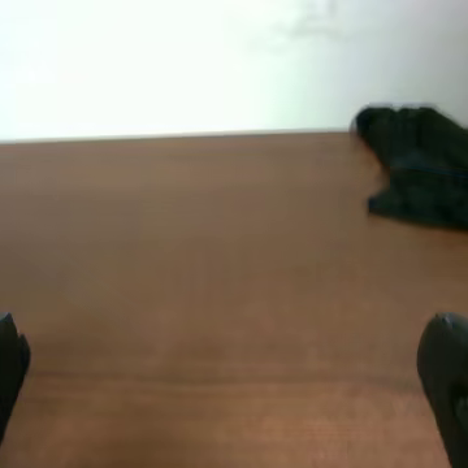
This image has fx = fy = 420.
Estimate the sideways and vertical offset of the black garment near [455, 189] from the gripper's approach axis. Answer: You'd move 24.1cm right and 6.8cm down.
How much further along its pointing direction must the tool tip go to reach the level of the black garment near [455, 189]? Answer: 34.3cm or so.
